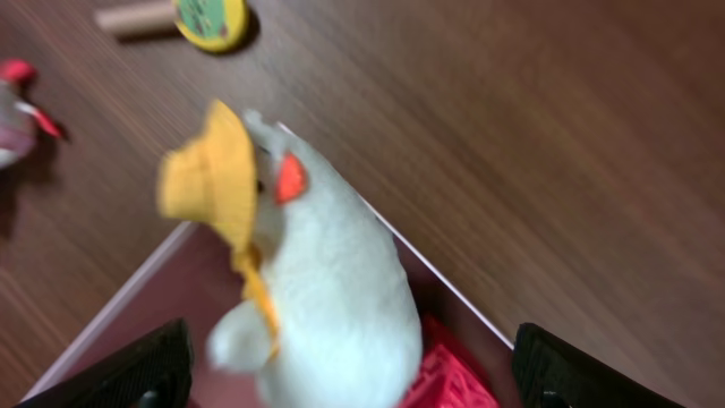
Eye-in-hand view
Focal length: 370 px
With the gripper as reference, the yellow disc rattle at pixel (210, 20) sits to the left.
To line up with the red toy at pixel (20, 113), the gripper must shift left.
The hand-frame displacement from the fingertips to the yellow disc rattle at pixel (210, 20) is 10.0 cm left, 8.0 cm up and 19.6 cm forward.
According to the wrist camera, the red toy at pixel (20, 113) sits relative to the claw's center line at 2.5 cm up.
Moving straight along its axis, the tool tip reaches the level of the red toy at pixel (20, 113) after 16.9 cm.
